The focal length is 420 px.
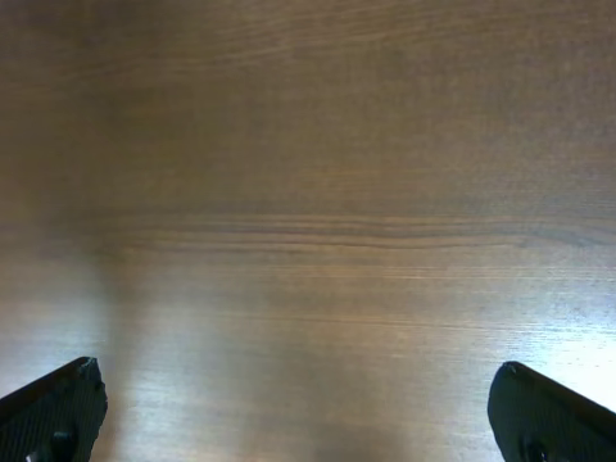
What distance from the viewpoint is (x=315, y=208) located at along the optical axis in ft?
1.267

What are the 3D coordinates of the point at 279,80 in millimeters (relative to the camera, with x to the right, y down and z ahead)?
(-26, -136, 373)

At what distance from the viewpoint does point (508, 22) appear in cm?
32.7

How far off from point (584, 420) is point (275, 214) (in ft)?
1.116

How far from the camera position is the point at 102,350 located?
0.470m

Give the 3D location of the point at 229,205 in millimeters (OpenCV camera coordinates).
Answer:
(-77, -24, 404)

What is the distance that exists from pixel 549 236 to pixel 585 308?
6.8 cm

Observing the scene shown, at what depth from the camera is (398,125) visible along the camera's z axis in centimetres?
35.8

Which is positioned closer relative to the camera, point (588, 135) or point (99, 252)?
point (588, 135)

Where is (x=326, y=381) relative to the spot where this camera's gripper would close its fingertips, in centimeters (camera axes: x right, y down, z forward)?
(2.1, 11.5, 31.9)

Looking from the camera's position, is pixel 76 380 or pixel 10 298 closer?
pixel 76 380

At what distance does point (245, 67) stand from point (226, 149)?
77mm

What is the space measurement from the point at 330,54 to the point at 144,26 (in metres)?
0.184

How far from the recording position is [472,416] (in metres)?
0.388

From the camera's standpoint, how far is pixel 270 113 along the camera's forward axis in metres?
0.380

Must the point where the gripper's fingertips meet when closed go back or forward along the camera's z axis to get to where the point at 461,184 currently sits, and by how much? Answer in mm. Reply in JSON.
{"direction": "forward", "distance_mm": 260}

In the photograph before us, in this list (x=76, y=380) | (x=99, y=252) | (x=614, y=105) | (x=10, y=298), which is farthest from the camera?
(x=10, y=298)

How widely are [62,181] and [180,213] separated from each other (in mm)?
145

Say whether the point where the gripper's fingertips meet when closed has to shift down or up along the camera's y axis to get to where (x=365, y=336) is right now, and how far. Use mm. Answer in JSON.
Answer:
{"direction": "down", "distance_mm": 66}

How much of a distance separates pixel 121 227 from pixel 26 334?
0.656ft

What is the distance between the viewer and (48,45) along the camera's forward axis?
0.418m

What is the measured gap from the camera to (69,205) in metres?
0.445

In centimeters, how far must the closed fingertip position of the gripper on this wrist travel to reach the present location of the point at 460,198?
30.0

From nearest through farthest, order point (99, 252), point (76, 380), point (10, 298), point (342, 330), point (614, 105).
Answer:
1. point (76, 380)
2. point (614, 105)
3. point (342, 330)
4. point (99, 252)
5. point (10, 298)

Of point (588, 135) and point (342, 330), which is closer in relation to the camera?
point (588, 135)

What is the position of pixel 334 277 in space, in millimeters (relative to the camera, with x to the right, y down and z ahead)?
(24, 44, 393)

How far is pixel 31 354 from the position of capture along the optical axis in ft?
1.621
